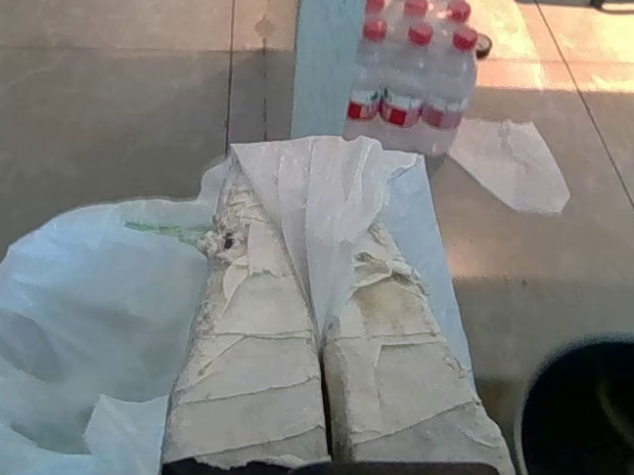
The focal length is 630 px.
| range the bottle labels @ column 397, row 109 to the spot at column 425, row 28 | 12.1 cm |
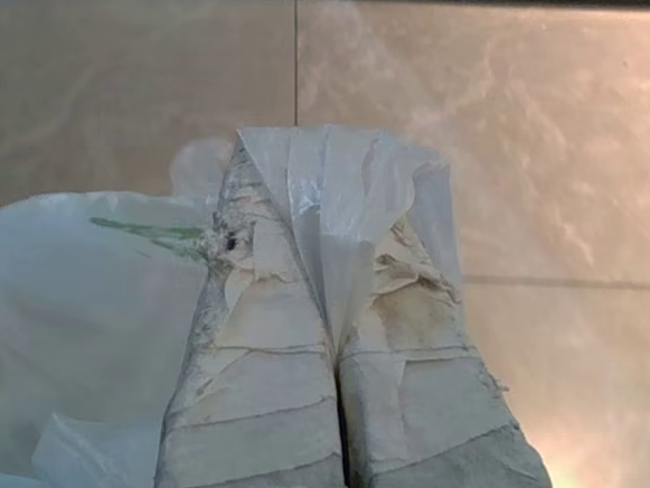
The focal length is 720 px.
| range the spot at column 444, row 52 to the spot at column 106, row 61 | 52.3 cm |
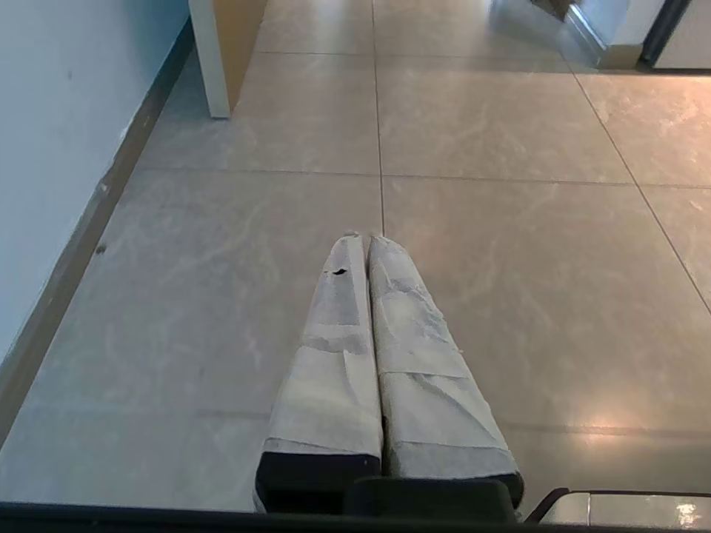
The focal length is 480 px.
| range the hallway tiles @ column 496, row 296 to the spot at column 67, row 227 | 84.1 cm |
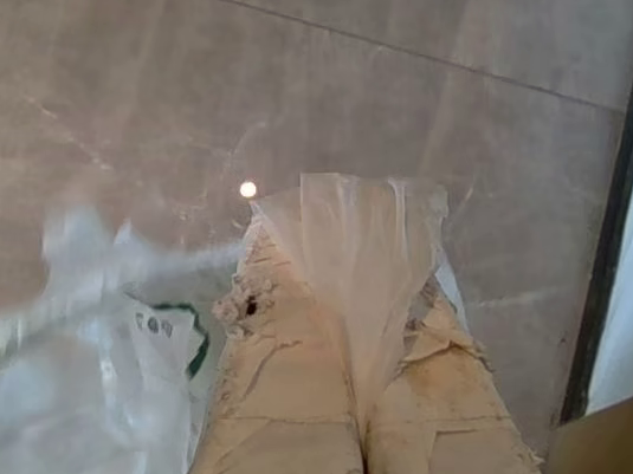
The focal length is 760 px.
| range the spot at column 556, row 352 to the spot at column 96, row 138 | 52.4 cm |
